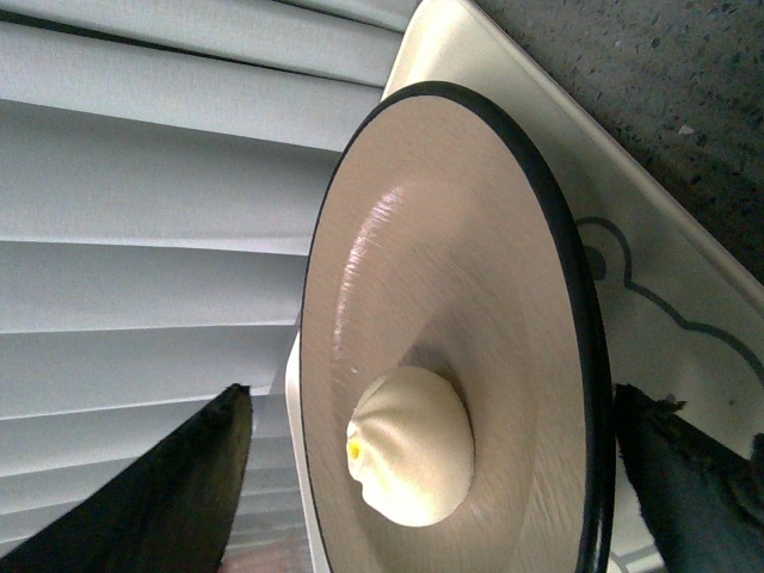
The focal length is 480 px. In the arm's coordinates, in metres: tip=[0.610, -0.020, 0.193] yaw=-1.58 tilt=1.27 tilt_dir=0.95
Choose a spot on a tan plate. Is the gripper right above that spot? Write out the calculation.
Tan plate: pixel (478, 239)
Where the gripper would land: (662, 386)
Gap right in the image ≈ -0.049 m
Gap up in the image ≈ 0.045 m
Image right, in the arm's axes = (cos(yaw), sin(yaw)) = (cos(-1.58), sin(-1.58)) = (-0.009, -1.000)
Image up, in the arm's axes = (-sin(yaw), cos(yaw)) = (1.000, -0.009)
Move = gap right · image right + gap up · image up = -0.049 · (-0.009, -1.000) + 0.045 · (1.000, -0.009) = (0.045, 0.049) m
New position = tip + move = (0.610, -0.020) + (0.045, 0.049) = (0.655, 0.029) m
Length of the move = √(0.045² + 0.049²) = 0.067 m
Lined up (within 0.02 m)? 0.067 ≥ 0.02, so no
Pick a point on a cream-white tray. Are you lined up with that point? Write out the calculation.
Cream-white tray: pixel (669, 288)
Where the gripper would land: (662, 386)
Gap right in the image ≈ 0.002 m
Gap up in the image ≈ 0.026 m
Image right, in the arm's axes = (cos(yaw), sin(yaw)) = (cos(-1.58), sin(-1.58)) = (-0.009, -1.000)
Image up, in the arm's axes = (-sin(yaw), cos(yaw)) = (1.000, -0.009)
Move = gap right · image right + gap up · image up = 0.002 · (-0.009, -1.000) + 0.026 · (1.000, -0.009) = (0.026, -0.002) m
New position = tip + move = (0.610, -0.020) + (0.026, -0.002) = (0.636, -0.022) m
Length of the move = √(0.026² + (-0.002)²) = 0.026 m
Lined up (within 0.02 m)? 0.026 ≥ 0.02, so no
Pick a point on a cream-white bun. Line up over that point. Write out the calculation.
Cream-white bun: pixel (412, 445)
Where the gripper would land: (662, 386)
Gap right in the image ≈ -0.058 m
Gap up in the image ≈ -0.027 m
Image right, in the arm's axes = (cos(yaw), sin(yaw)) = (cos(-1.58), sin(-1.58)) = (-0.009, -1.000)
Image up, in the arm's axes = (-sin(yaw), cos(yaw)) = (1.000, -0.009)
Move = gap right · image right + gap up · image up = -0.058 · (-0.009, -1.000) + (-0.027) · (1.000, -0.009) = (-0.026, 0.058) m
New position = tip + move = (0.610, -0.020) + (-0.026, 0.058) = (0.584, 0.038) m
Length of the move = √((-0.026)² + 0.058²) = 0.064 m
Already lined up (within 0.02 m)? 0.064 ≥ 0.02, so no
